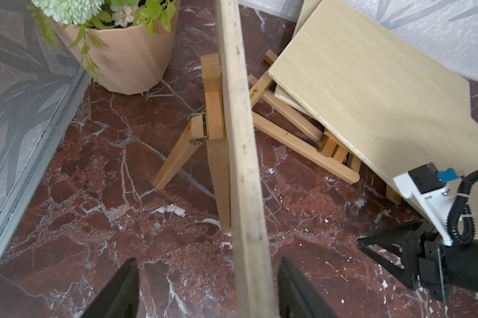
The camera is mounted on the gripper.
left-right and up-down from the gripper's centerline to the flower pot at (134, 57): left by 0.11 m, then up by 0.02 m
TCP to the flower pot along tool axis: 0.29 m
